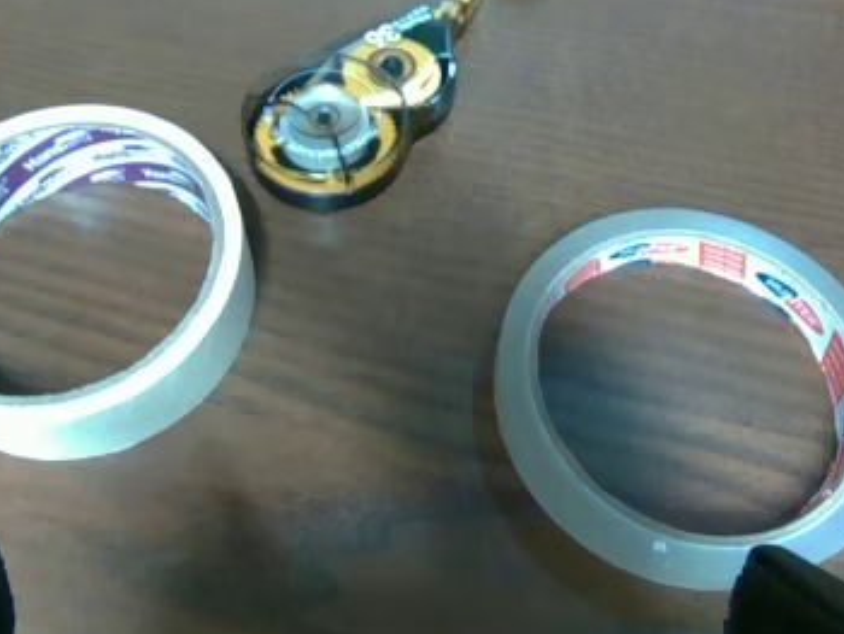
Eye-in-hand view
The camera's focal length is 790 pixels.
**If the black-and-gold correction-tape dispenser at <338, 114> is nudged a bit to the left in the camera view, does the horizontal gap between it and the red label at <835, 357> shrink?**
no

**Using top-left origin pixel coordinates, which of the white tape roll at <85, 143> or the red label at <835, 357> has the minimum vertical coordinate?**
the white tape roll

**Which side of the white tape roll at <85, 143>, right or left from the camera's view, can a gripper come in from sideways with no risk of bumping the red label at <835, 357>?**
left

